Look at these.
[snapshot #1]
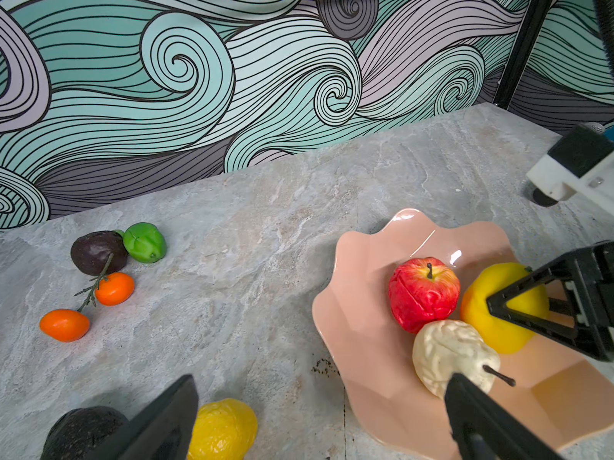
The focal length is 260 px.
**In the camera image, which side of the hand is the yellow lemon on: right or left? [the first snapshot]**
right

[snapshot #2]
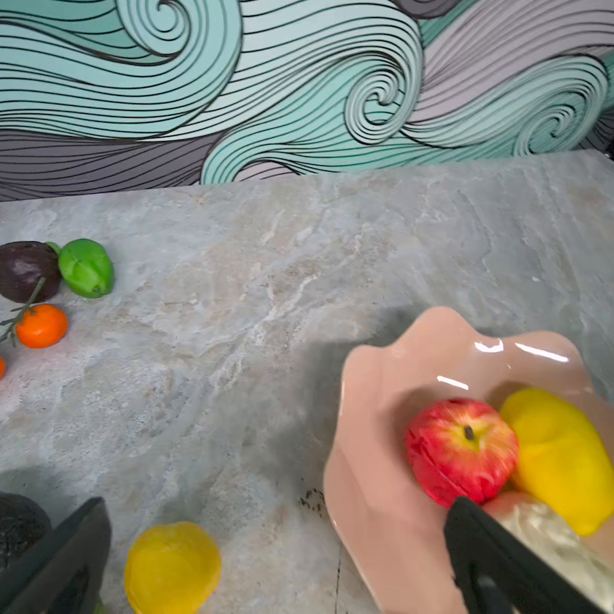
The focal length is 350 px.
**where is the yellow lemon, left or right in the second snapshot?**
left

